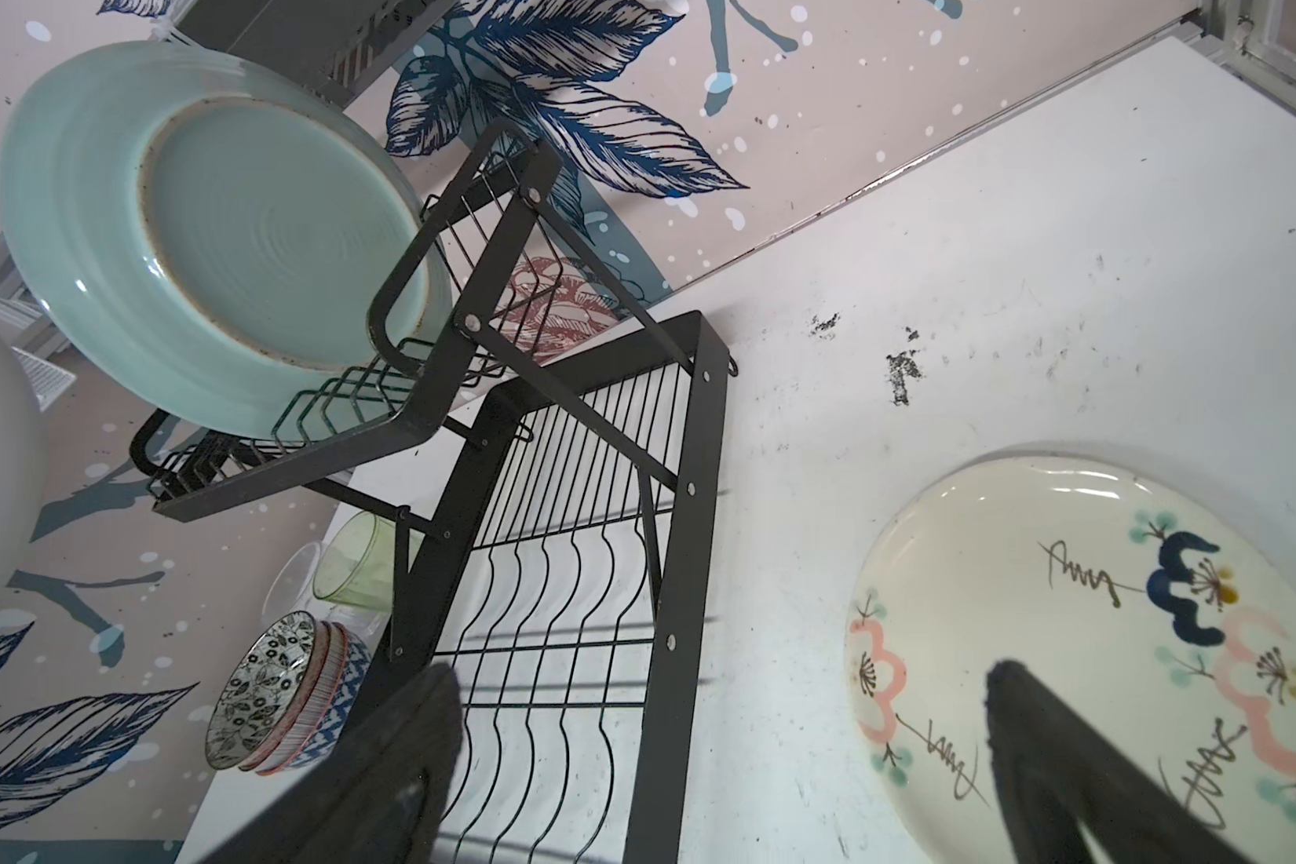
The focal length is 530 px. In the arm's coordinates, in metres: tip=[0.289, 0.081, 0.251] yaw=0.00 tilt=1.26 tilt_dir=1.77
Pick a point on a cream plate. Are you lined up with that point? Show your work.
Cream plate: pixel (1059, 564)
Spot straight below the gripper: (985, 812)
Error right in the image ≈ 0.069 m
Error up in the image ≈ 0.093 m
Image right, in the arm's axes = (cos(yaw), sin(yaw)) = (cos(0.00), sin(0.00)) = (1.000, 0.000)
Image up, in the arm's axes = (-sin(yaw), cos(yaw)) = (0.000, 1.000)
Move = error right × image right + error up × image up = 0.069 × (1.000, 0.000) + 0.093 × (0.000, 1.000) = (0.069, 0.093) m
Target = tip + move = (0.289, 0.081) + (0.069, 0.093) = (0.358, 0.174) m
Length of the move = √(0.069² + 0.093²) = 0.116 m
Lined up (within 0.02 m)? 0.116 ≥ 0.02, so no
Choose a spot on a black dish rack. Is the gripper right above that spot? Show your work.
Black dish rack: pixel (578, 499)
Spot straight below the gripper: (985, 812)
Error right in the image ≈ -0.279 m
Error up in the image ≈ 0.229 m
Image right, in the arm's axes = (cos(yaw), sin(yaw)) = (cos(0.00), sin(0.00)) = (1.000, 0.000)
Image up, in the arm's axes = (-sin(yaw), cos(yaw)) = (0.000, 1.000)
Move = error right × image right + error up × image up = -0.279 × (1.000, 0.000) + 0.229 × (0.000, 1.000) = (-0.279, 0.229) m
Target = tip + move = (0.289, 0.081) + (-0.279, 0.229) = (0.010, 0.310) m
Length of the move = √((-0.279)² + 0.229²) = 0.361 m
Lined up (within 0.02 m)? 0.361 ≥ 0.02, so no
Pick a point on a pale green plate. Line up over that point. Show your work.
Pale green plate: pixel (211, 214)
Spot straight below the gripper: (985, 812)
Error right in the image ≈ -0.218 m
Error up in the image ≈ 0.198 m
Image right, in the arm's axes = (cos(yaw), sin(yaw)) = (cos(0.00), sin(0.00)) = (1.000, 0.000)
Image up, in the arm's axes = (-sin(yaw), cos(yaw)) = (0.000, 1.000)
Move = error right × image right + error up × image up = -0.218 × (1.000, 0.000) + 0.198 × (0.000, 1.000) = (-0.218, 0.198) m
Target = tip + move = (0.289, 0.081) + (-0.218, 0.198) = (0.071, 0.279) m
Length of the move = √((-0.218)² + 0.198²) = 0.294 m
Already lined up (within 0.02 m)? 0.294 ≥ 0.02, so no
